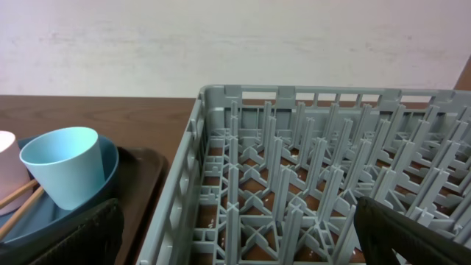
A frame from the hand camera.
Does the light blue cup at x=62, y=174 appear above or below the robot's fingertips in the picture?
Above
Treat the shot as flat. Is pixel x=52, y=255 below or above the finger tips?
Below
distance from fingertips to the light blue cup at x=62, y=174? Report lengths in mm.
About 243 millimeters
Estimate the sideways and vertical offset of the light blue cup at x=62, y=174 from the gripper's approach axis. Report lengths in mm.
184 millimeters left, 76 millimeters down
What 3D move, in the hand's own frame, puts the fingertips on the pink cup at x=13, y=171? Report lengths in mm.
256 millimeters left, 86 millimeters down, 157 millimeters forward
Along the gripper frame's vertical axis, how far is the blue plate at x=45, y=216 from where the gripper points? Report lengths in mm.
141 millimeters down
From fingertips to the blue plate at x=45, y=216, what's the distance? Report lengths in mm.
About 305 millimeters
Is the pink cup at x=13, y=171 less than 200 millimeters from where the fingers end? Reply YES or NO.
NO
